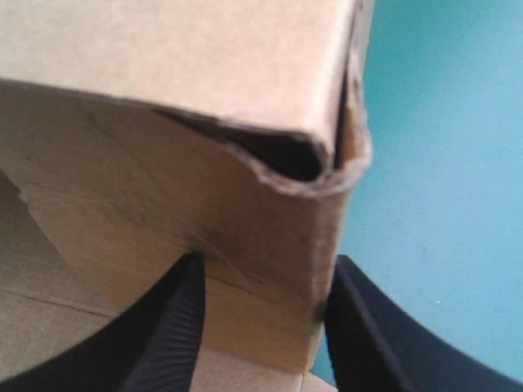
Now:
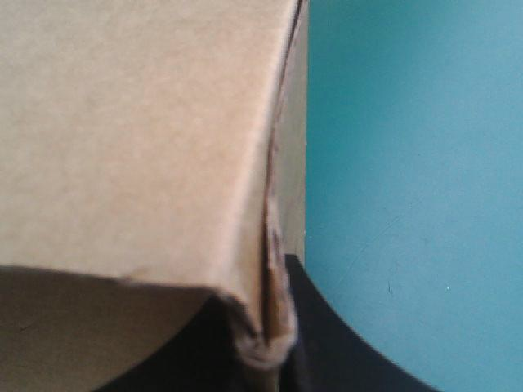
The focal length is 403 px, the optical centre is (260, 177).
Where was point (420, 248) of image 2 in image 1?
[417, 254]
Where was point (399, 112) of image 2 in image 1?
[417, 114]
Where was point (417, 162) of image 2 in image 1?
[428, 167]
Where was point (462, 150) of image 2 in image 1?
[476, 163]
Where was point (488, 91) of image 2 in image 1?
[511, 109]
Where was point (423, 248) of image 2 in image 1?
[420, 255]
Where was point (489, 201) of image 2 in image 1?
[494, 219]
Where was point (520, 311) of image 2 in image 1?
[507, 334]
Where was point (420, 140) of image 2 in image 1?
[434, 146]
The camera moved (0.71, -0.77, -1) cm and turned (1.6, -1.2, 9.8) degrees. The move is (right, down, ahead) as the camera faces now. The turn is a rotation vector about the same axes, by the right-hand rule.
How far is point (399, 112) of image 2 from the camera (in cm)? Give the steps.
Match in image 1: (417, 114)
Lens distortion: small
Without the rotation = (417, 114) rotated by (-1.6, 1.2, -9.8) degrees = (414, 98)
Disparity in x = 414 - 399 = 15 px
Pixels from centre = 414 - 260 = 154 px
Depth = (focal length · move right - pixels from centre · move ahead) / disparity = (403 · 0.71 - 154 · (-1)) / 15 = (286.13 - (-154)) / 15 = 440.13 / 15 = 29.3 cm
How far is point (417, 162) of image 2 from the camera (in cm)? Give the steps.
Match in image 1: (428, 167)
Lens distortion: small
Without the rotation = (428, 167) rotated by (-1.6, 1.2, -9.8) degrees = (434, 149)
Disparity in x = 434 - 417 = 17 px
Pixels from centre = 434 - 260 = 174 px
Depth = (focal length · move right - pixels from centre · move ahead) / disparity = (403 · 0.71 - 174 · (-1)) / 17 = (286.13 - (-174)) / 17 = 460.13 / 17 = 27.1 cm
